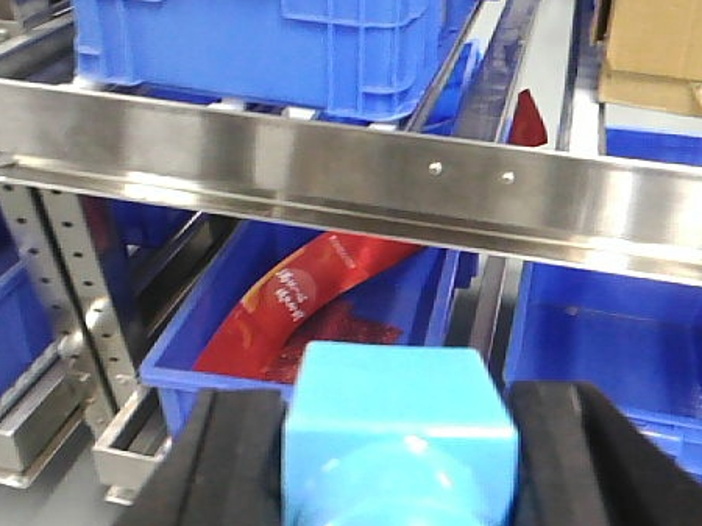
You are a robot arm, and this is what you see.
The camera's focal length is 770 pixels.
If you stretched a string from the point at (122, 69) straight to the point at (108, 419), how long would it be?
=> 67.4 centimeters.
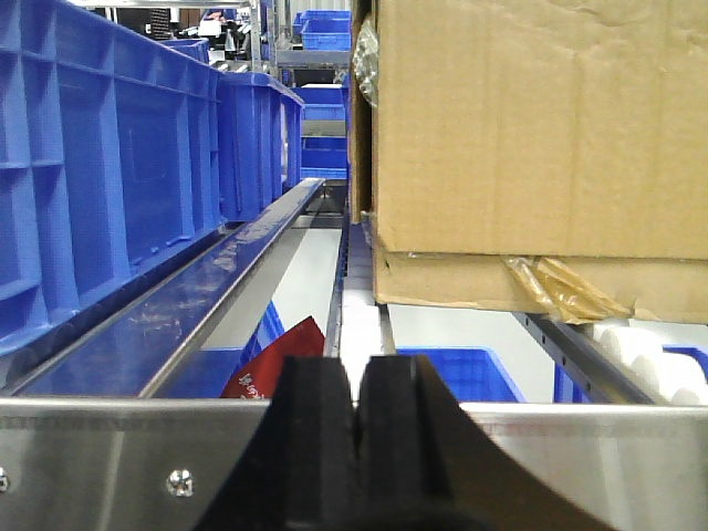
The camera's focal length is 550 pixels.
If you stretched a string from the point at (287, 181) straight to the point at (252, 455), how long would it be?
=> 93.2 centimeters.
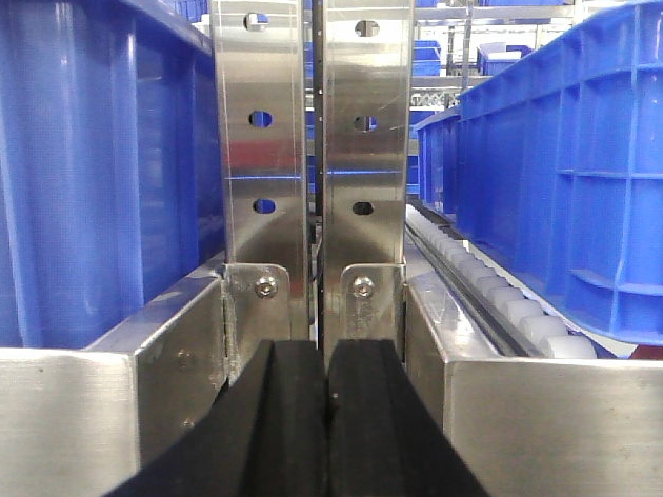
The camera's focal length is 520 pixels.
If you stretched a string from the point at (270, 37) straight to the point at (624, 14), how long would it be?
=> 15.8 centimeters.
